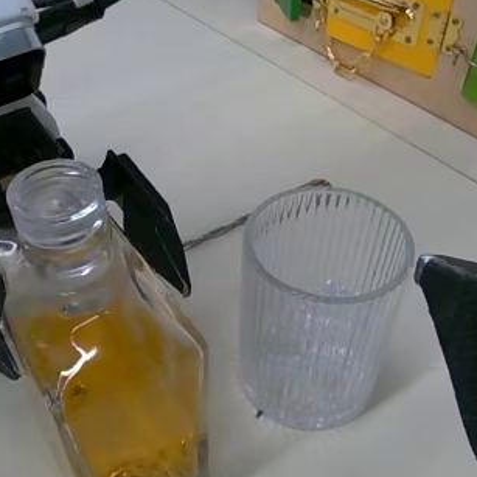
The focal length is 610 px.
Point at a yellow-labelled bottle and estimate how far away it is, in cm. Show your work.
Pixel: (112, 355)
Edge pixels: (32, 377), (182, 314)
Size in pixels = √((182 − 32)² + (377 − 314)²) = 163 px
Actual size ≈ 5.2 cm
Distance = focal length × actual size ÷ size in pixels = 610 × 5.2 ÷ 163 = 19.5 cm
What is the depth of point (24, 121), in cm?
26.1
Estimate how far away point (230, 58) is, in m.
0.547
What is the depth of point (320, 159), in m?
0.435
